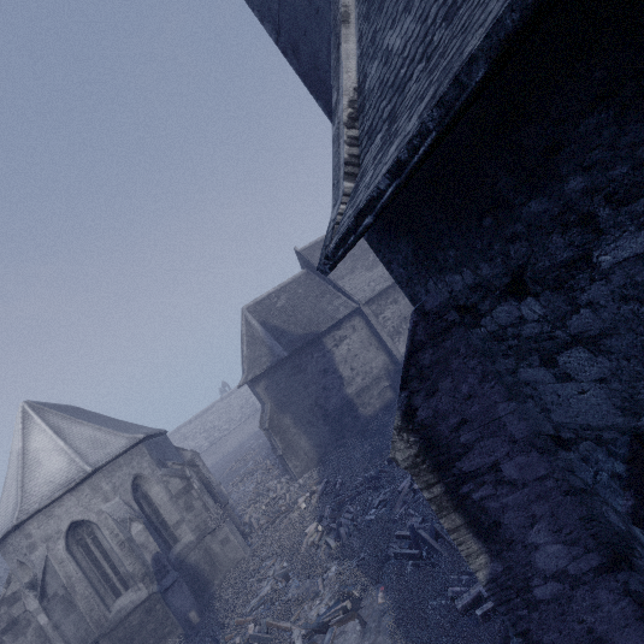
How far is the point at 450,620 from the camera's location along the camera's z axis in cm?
808

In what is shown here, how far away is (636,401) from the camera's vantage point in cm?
276

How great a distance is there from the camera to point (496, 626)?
721cm

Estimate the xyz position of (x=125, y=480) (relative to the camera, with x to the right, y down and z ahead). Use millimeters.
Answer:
(-8422, 6807, 17473)

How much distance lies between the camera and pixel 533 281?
2.89 m

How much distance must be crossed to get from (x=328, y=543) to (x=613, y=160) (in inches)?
609

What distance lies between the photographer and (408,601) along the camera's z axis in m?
9.27

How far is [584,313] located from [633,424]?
3.26 ft

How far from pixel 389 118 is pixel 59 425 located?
813 inches

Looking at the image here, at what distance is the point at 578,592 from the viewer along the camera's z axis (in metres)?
4.10

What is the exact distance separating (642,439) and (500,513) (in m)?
1.82

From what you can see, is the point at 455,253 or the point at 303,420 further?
the point at 303,420

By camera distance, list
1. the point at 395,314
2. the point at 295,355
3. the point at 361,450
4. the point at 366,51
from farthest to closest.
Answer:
the point at 395,314
the point at 295,355
the point at 361,450
the point at 366,51

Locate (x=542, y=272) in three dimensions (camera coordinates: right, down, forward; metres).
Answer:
(1.65, -0.37, 2.79)

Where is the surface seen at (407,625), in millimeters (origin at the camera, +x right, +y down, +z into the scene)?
(1908, 6655, 8795)

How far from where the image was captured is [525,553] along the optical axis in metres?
4.19

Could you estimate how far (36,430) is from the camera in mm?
18025

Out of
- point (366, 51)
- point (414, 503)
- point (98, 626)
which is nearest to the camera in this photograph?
point (366, 51)

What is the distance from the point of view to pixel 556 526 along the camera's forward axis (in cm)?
405

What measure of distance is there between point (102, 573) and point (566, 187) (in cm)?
2054

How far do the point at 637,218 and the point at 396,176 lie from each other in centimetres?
142

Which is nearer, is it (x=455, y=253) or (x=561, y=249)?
(x=561, y=249)

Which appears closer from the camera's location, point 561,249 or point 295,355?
point 561,249
